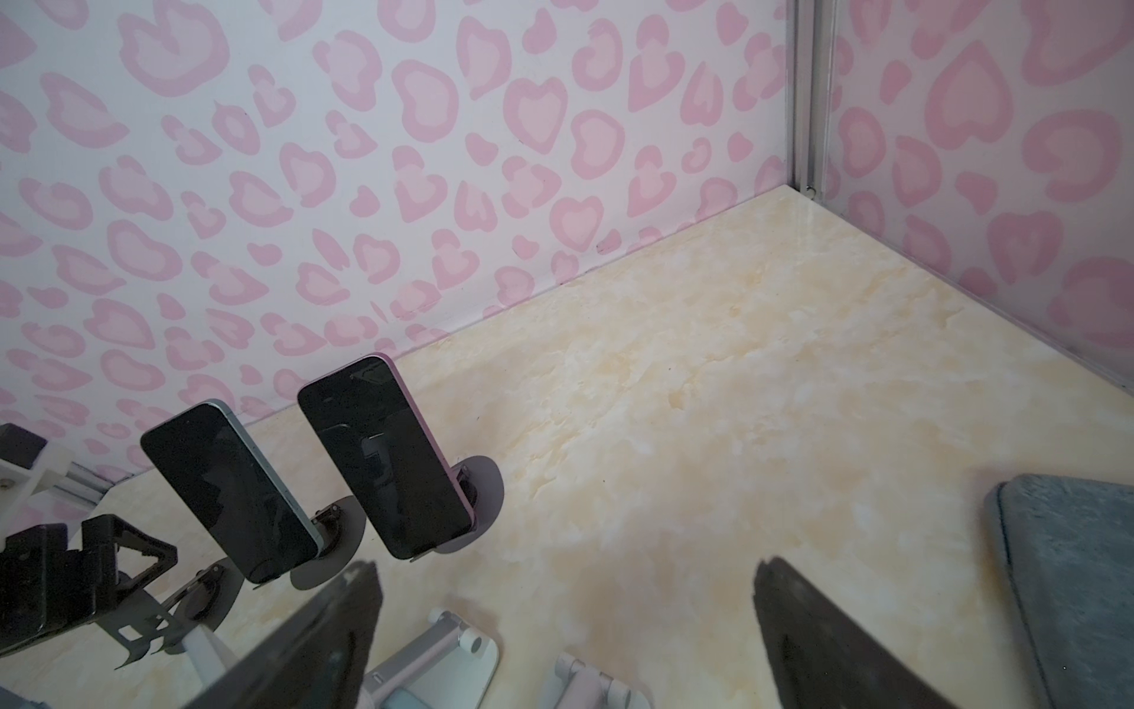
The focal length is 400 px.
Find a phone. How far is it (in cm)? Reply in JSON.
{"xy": [202, 451], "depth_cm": 30.6}
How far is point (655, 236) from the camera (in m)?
0.561
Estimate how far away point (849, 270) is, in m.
0.377
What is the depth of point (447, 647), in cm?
25.6
